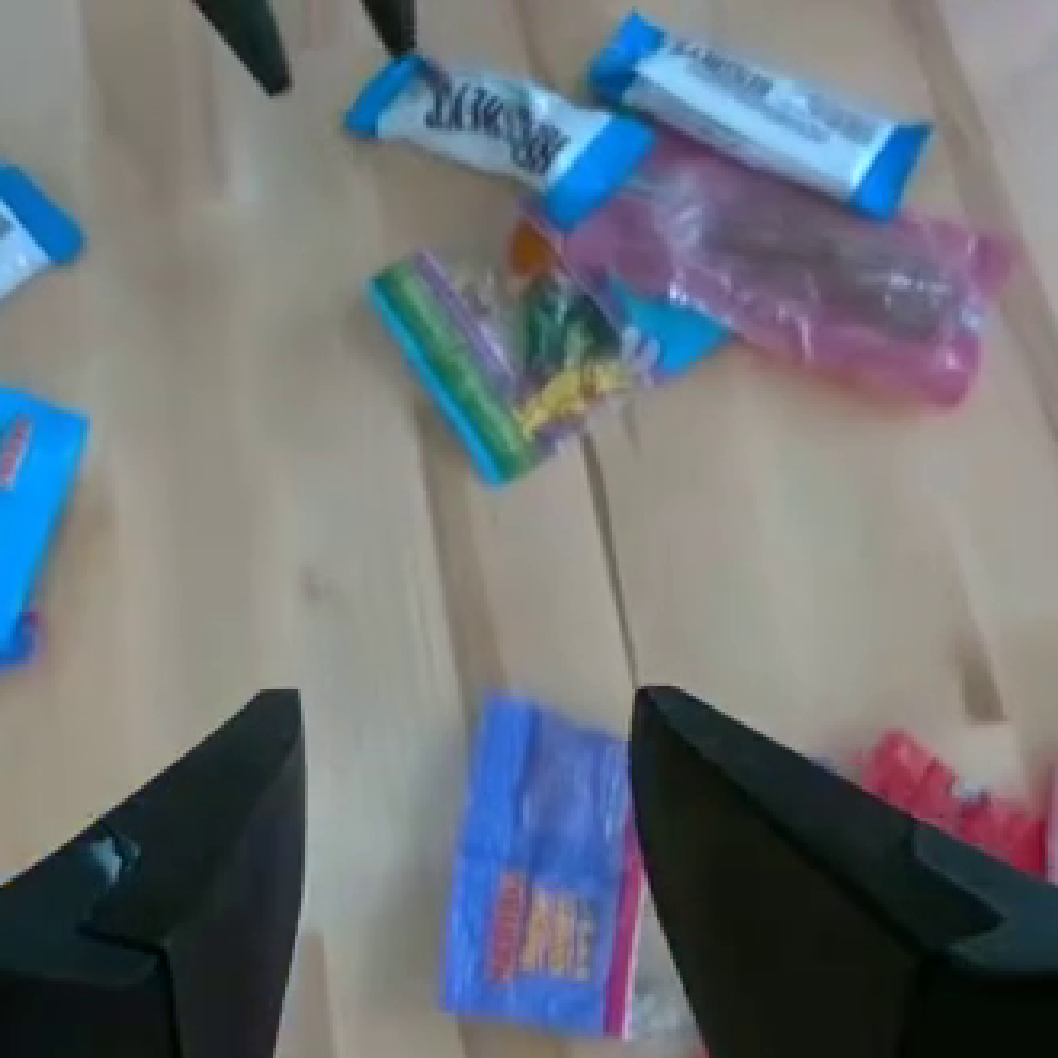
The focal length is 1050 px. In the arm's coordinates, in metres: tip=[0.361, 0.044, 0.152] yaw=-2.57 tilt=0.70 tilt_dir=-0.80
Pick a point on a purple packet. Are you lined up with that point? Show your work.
Purple packet: at (546, 864)
Going straight down, the gripper lands at: (546, 845)
Gap right in the picture ≈ 0.000 m
Gap up in the picture ≈ -0.004 m
Picture right, in the arm's axes = (cos(yaw), sin(yaw)) = (cos(-2.57), sin(-2.57)) = (-0.841, -0.541)
Picture up, in the arm's axes = (-sin(yaw), cos(yaw)) = (0.541, -0.841)
Move = gap right × picture right + gap up × picture up = 0.000 × (-0.841, -0.541) + (-0.004) × (0.541, -0.841) = (-0.002, 0.003) m
New position = tip + move = (0.361, 0.044) + (-0.002, 0.003) = (0.359, 0.047) m
Distance to move = √((-0.002)² + 0.003²) = 0.004 m
Lined up (within 0.02 m)? 0.004 < 0.02, so yes
